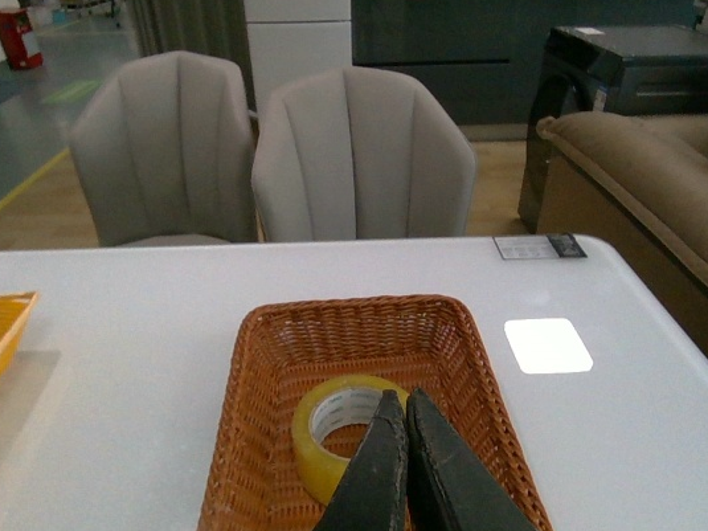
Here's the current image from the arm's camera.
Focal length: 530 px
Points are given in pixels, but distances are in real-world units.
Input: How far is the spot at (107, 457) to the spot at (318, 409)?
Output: 0.218 metres
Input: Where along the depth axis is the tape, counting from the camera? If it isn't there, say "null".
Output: 0.497 metres
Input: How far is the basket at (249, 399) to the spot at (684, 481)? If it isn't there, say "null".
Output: 0.411 metres
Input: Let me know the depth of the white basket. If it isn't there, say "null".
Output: null
